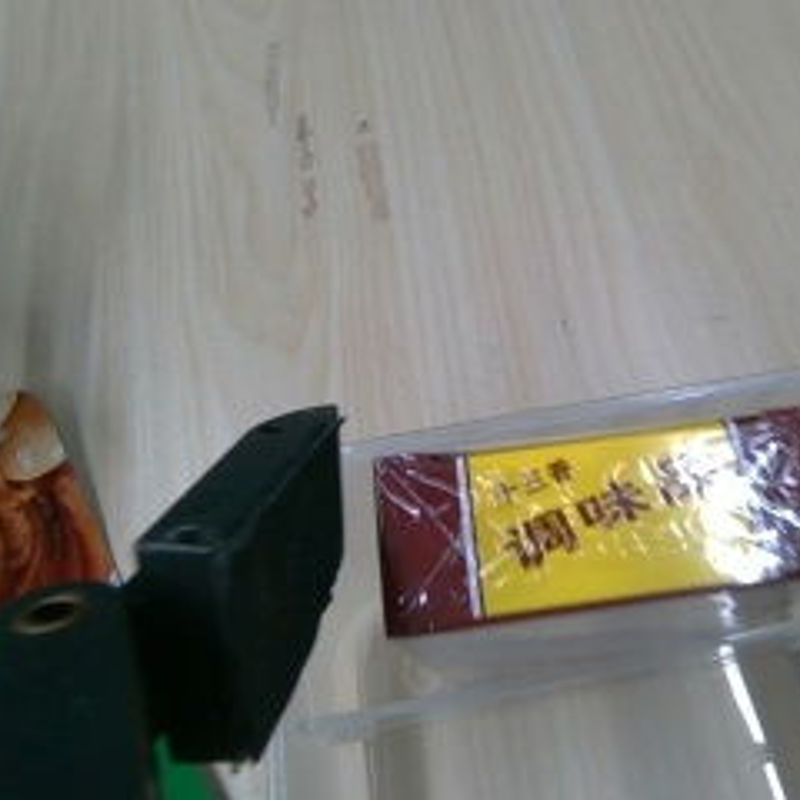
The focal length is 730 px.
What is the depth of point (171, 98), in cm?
28.8
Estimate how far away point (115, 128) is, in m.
0.281
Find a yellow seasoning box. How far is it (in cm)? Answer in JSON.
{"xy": [578, 525], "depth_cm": 9.2}
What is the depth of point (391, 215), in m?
0.266
